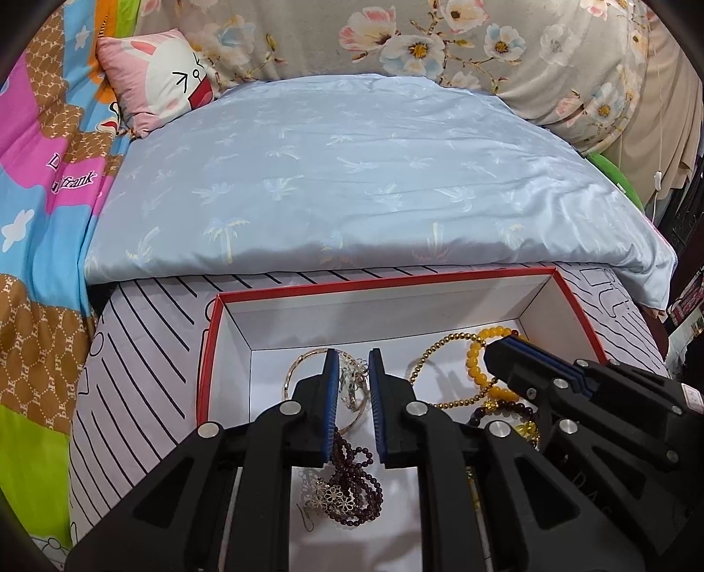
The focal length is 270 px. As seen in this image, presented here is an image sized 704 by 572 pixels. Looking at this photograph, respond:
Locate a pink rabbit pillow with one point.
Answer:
[158,79]

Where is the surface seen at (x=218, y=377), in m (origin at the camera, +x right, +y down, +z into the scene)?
(-0.067, 0.045, 0.118)

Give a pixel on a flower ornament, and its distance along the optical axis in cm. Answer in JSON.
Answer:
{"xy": [339, 499], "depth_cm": 11.4}

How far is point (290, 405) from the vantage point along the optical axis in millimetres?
78

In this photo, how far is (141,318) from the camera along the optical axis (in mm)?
187

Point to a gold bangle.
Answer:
[291, 369]

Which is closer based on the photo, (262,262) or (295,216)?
(262,262)

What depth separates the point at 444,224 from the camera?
0.23m

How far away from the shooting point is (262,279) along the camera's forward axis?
0.22m

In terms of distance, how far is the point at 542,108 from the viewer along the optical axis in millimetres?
672

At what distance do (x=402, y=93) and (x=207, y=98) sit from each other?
0.59 meters

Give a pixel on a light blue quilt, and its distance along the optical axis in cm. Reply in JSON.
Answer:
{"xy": [343, 176], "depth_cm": 27.4}

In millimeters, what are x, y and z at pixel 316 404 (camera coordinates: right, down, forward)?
(-12, 39, 82)

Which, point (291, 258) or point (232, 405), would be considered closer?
point (232, 405)

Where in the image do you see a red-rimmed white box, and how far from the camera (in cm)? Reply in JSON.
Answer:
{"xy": [378, 281], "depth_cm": 14.8}

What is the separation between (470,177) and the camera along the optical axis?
0.30 m

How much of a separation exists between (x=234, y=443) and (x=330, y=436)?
3.0cm

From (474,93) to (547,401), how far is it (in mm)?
1057

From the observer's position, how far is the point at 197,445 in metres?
0.06

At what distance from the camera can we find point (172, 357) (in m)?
0.17

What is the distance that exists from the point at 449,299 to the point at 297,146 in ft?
0.95

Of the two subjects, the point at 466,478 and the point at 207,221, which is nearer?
the point at 466,478
